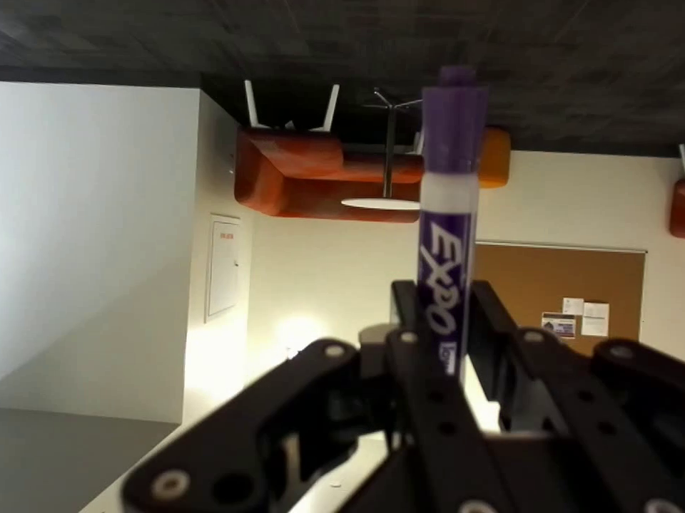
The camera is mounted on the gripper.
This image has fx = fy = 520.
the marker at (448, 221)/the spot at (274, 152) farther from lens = The spot at (274, 152)
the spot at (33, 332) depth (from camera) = 348 cm
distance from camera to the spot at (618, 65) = 268 cm
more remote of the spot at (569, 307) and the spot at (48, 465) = The spot at (569, 307)
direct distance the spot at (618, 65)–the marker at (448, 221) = 304 cm
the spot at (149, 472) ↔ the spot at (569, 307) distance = 486 cm
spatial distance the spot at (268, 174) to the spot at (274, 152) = 28 cm
